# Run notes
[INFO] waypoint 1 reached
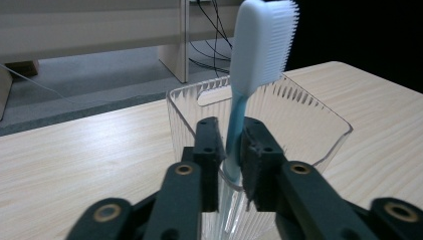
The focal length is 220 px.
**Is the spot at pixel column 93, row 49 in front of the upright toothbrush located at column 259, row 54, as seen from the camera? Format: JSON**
{"answer": false}

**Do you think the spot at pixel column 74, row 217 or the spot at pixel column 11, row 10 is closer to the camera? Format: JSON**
{"answer": "spot at pixel column 74, row 217"}

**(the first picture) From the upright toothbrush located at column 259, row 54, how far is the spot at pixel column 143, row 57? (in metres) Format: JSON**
{"answer_m": 2.56}

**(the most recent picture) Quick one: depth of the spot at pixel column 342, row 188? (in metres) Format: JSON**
{"answer_m": 0.24}

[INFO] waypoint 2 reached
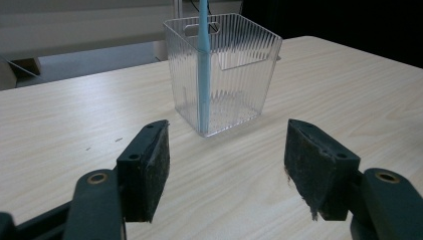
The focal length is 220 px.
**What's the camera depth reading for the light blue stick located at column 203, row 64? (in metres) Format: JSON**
{"answer_m": 0.21}

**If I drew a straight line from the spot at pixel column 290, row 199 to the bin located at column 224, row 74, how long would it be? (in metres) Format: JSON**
{"answer_m": 0.13}

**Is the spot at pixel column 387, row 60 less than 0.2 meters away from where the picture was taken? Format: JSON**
{"answer": false}

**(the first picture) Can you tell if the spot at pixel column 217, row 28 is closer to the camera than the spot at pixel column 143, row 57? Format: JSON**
{"answer": true}

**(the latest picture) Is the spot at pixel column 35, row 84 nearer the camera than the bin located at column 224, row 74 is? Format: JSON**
{"answer": false}

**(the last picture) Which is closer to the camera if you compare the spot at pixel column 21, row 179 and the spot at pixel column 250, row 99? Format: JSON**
{"answer": "spot at pixel column 21, row 179"}

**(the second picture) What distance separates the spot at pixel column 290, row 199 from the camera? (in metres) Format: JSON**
{"answer_m": 0.20}

